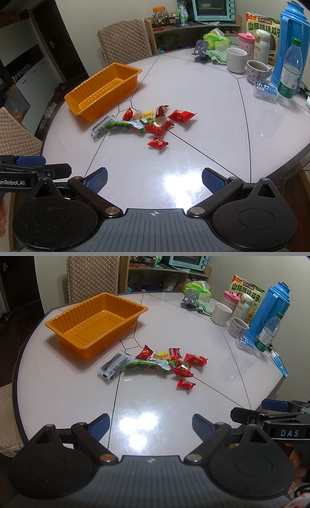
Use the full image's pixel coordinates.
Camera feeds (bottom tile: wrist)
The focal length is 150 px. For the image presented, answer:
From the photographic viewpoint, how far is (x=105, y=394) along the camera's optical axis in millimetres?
326

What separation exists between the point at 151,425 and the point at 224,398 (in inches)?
8.66

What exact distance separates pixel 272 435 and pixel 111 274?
1.342 metres

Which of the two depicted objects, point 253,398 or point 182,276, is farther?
point 182,276

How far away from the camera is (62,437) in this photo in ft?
0.263

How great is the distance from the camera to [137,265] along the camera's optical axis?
0.879 m

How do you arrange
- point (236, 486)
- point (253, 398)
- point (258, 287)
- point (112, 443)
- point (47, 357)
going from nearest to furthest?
point (236, 486) < point (112, 443) < point (47, 357) < point (253, 398) < point (258, 287)

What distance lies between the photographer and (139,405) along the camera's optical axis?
1.066 feet

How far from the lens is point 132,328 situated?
18.74 inches

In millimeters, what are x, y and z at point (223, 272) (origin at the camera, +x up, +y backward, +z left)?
(1062, -1026, -684)

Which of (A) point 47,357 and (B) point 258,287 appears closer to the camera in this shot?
(A) point 47,357

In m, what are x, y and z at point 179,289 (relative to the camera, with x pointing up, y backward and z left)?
(0.920, -1.257, -0.251)

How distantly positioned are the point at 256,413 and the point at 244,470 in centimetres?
12.4

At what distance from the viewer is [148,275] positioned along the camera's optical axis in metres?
1.297

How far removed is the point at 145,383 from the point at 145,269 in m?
1.037

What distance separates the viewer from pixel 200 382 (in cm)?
39.6

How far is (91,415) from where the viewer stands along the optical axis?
11.41 inches

